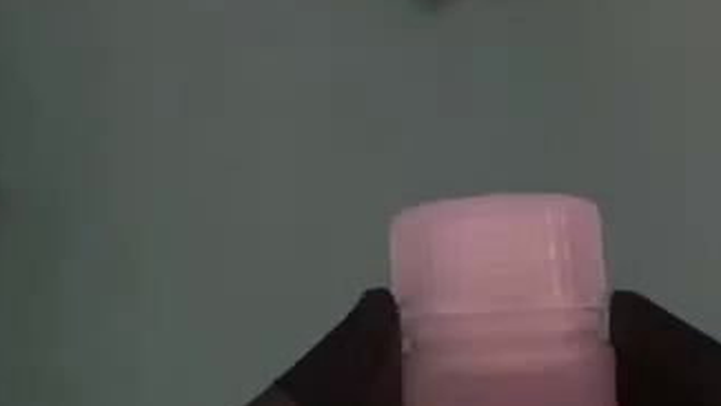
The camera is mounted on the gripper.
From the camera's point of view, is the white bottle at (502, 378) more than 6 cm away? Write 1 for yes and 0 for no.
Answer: 1
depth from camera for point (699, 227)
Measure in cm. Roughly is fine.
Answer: 29 cm
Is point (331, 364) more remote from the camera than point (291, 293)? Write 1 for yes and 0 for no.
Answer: 0
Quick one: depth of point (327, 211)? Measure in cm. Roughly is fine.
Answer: 31 cm
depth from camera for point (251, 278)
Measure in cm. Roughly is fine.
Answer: 30 cm
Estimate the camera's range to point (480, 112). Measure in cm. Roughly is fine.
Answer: 33 cm
